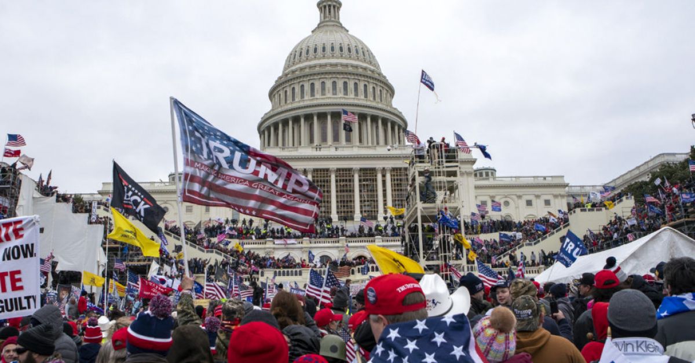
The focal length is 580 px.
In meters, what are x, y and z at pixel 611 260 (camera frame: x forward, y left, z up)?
(7.64, -3.47, -1.03)

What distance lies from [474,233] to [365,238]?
11.4 m

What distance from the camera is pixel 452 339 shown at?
3127 mm

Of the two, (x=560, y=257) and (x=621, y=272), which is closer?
(x=621, y=272)

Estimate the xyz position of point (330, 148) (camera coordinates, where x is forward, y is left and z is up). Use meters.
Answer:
(73.88, 2.17, 4.19)

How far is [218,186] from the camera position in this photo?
11500mm

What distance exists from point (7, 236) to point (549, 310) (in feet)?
23.0

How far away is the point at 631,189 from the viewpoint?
7150 centimetres

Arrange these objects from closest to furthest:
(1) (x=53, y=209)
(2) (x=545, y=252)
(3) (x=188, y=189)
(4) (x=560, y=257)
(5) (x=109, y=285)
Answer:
(3) (x=188, y=189), (4) (x=560, y=257), (5) (x=109, y=285), (1) (x=53, y=209), (2) (x=545, y=252)

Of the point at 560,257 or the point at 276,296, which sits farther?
the point at 560,257

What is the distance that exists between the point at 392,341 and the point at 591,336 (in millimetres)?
3518

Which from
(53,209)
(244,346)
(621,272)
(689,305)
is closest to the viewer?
(244,346)

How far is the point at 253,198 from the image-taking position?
1170 cm

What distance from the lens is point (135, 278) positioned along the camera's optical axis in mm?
19172

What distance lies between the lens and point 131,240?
52.9 ft

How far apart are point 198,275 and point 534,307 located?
3647 cm

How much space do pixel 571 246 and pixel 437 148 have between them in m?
16.2

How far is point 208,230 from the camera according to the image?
55.4m

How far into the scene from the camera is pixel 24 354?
5133 millimetres

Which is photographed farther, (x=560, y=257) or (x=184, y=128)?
(x=560, y=257)

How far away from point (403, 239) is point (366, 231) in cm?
2387

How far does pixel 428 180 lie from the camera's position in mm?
28688

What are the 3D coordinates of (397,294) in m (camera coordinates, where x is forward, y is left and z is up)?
(3.43, -0.29, -0.67)
